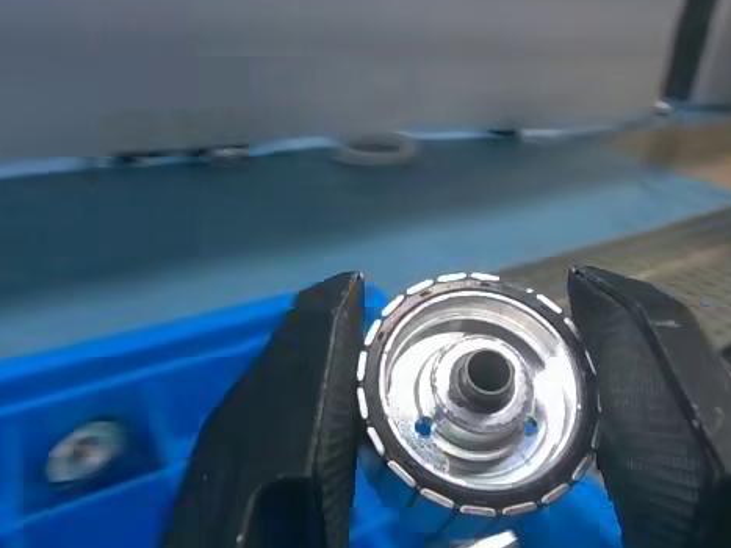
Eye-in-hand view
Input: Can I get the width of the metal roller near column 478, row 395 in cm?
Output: 3.5 cm
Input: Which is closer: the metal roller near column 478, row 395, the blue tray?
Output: the metal roller
